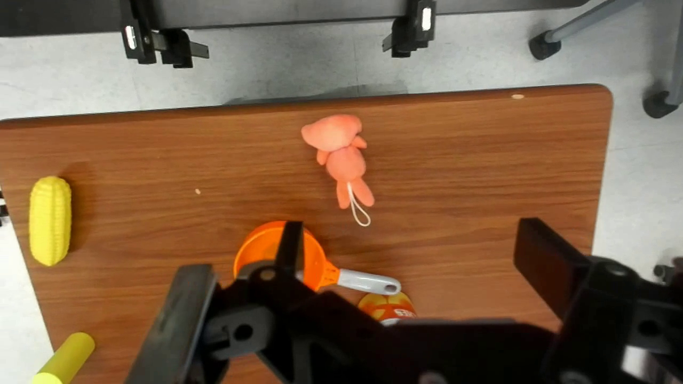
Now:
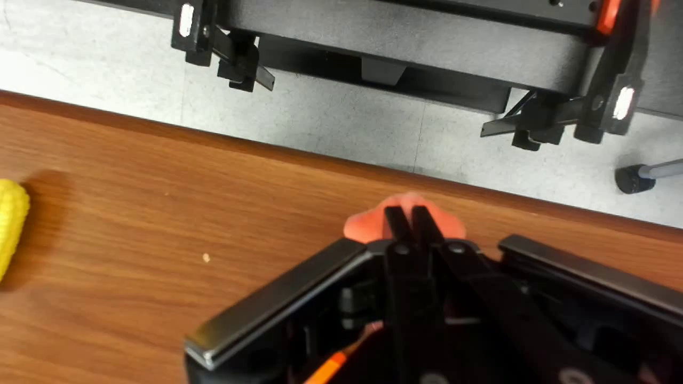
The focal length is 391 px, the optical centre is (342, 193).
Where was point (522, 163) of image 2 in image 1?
[450, 57]
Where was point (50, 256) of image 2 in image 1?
[96, 219]
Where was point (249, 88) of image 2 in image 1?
[190, 65]
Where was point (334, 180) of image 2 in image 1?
[262, 118]
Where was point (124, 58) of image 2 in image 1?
[65, 55]
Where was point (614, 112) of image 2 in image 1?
[422, 26]
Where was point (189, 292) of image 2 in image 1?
[194, 216]
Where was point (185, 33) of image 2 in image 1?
[133, 46]
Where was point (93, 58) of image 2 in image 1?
[35, 64]
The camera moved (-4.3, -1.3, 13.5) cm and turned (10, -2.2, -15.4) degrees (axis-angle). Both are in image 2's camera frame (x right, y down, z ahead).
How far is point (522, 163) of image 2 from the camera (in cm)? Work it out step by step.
Same point in image 1: (450, 57)
Lens distortion: small
With the camera's turn undone = (450, 57) rotated by (-10, 2.2, 15.4) degrees = (484, 162)
Disparity in x = 484 - 522 = -38 px
Pixels from centre = 484 - 342 = 142 px
Depth = (focal length × move right - pixels from centre × move ahead) / disparity = (391 × (-4.3) - 142 × 13.5) / (-38) = (-1681.3 - 1917) / (-38) = -3598.3 / (-38) = 94.7 cm
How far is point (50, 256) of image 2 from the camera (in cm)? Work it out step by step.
Same point in image 1: (96, 219)
Lens distortion: small
With the camera's turn undone = (96, 219) rotated by (-10, 2.2, 15.4) degrees = (106, 222)
Disparity in x = 106 - 50 = 56 px
Pixels from centre = 106 - 342 = -236 px
Depth = (focal length × move right - pixels from centre × move ahead) / disparity = (391 × (-4.3) - (-236) × 13.5) / 56 = (-1681.3 - (-3186)) / 56 = 1504.7 / 56 = 26.9 cm
